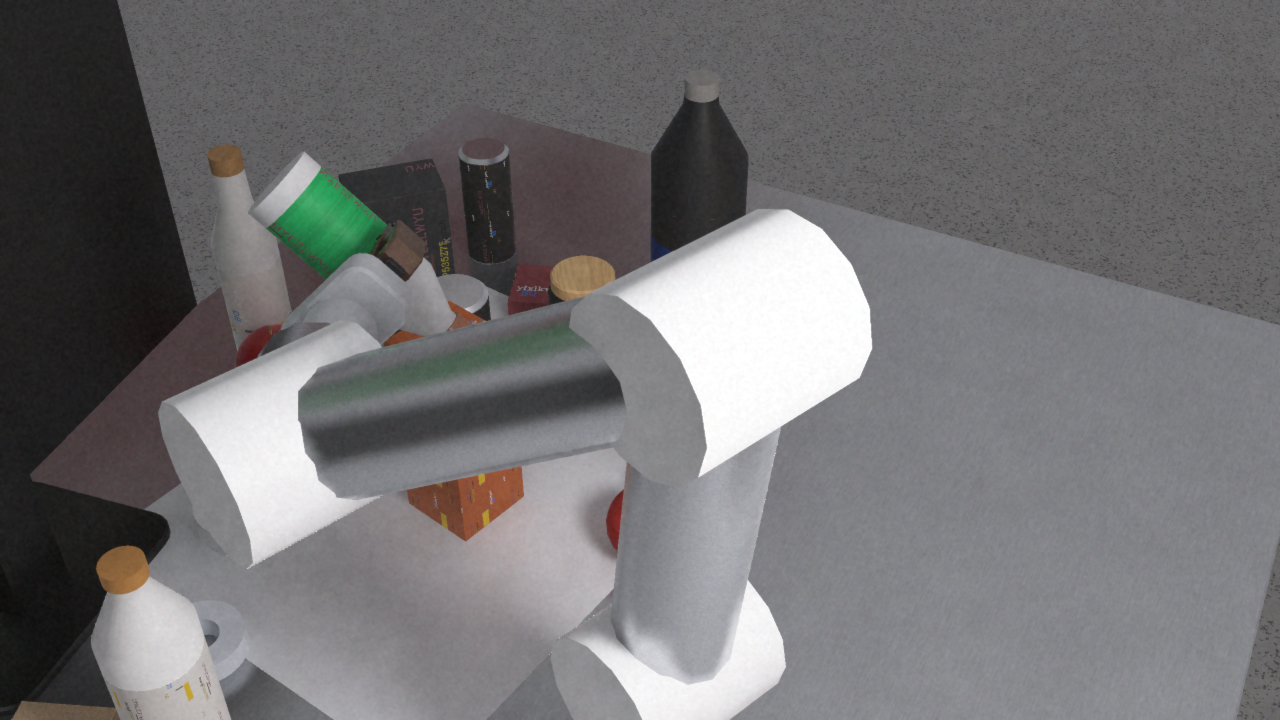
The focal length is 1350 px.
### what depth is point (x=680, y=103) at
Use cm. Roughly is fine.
338

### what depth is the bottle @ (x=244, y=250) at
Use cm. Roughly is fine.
126

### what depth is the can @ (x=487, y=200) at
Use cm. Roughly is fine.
143

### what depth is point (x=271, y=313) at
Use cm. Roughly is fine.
131

